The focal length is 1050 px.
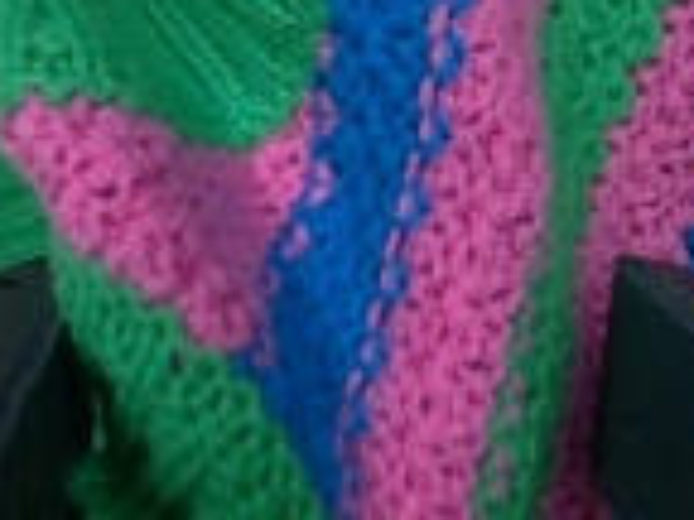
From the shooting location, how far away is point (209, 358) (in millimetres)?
80

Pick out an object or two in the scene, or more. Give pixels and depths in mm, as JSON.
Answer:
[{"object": "ribbed striped knit hat", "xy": [527, 127], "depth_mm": 88}]

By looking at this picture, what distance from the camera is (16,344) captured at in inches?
3.02

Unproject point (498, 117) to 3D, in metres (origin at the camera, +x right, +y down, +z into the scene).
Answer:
(0.012, -0.012, 0.088)

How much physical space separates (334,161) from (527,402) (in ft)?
0.082

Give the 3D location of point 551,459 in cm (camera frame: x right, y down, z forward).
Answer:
(1.7, 1.7, 9.1)

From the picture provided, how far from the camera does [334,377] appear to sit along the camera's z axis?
0.275ft

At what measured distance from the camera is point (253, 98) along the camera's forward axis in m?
0.090

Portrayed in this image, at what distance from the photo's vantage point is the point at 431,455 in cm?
8.3

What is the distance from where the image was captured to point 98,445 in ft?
0.280

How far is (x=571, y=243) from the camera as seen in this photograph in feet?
0.308

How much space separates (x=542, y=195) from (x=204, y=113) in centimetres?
2.9

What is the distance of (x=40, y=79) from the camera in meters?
0.081

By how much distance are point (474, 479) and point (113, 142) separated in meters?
0.039
